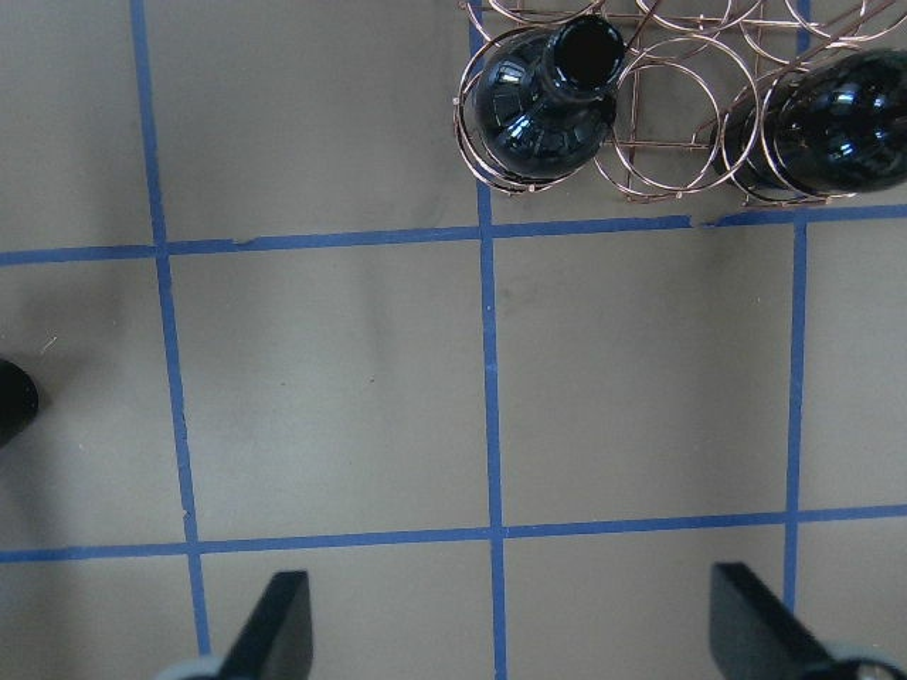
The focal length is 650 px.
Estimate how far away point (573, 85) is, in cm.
23.3
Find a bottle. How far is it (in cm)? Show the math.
Position in the image: (527, 74)
Edge pixels: (535, 28), (573, 170)
Apparent span = sqrt((573 - 535)^2 + (170 - 28)^2) = 147 px
Real span: about 7.0 cm
Distance = focal length * real span / apparent span = 650 * 7.0 / 147 = 31.0 cm
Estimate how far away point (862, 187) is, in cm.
34.2
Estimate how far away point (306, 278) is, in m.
0.49
